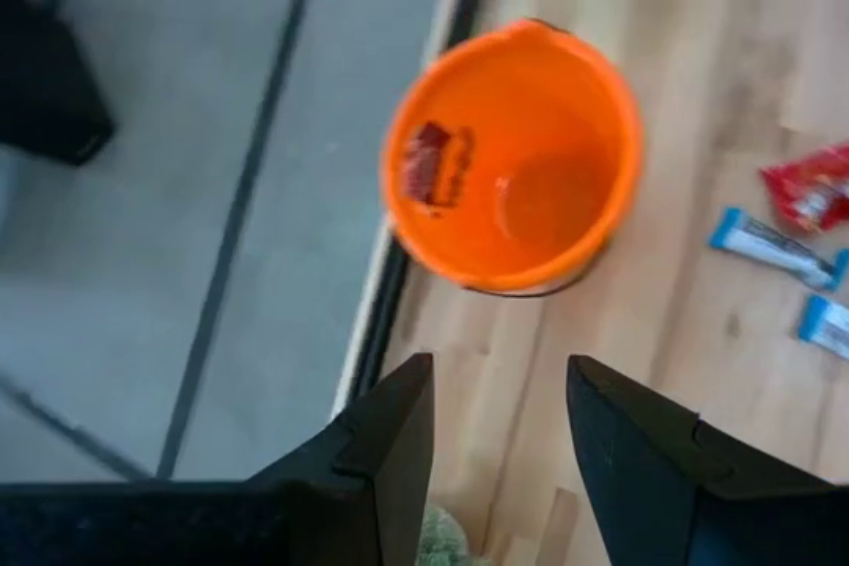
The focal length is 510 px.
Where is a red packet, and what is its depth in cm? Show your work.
Position in the image: (840, 186)
Opposite edges: (825, 148), (846, 221)
Span in pixels = √((846 − 825)² + (221 − 148)²) = 76 px
Actual span ≈ 5.5 cm
Depth = focal length × actual span ÷ span in pixels = 510 × 5.5 ÷ 76 = 36.9 cm
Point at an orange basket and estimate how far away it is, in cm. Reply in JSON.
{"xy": [519, 117], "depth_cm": 39.8}
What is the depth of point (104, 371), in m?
1.85
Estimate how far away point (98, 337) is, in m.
1.88
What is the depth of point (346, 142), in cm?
153.6
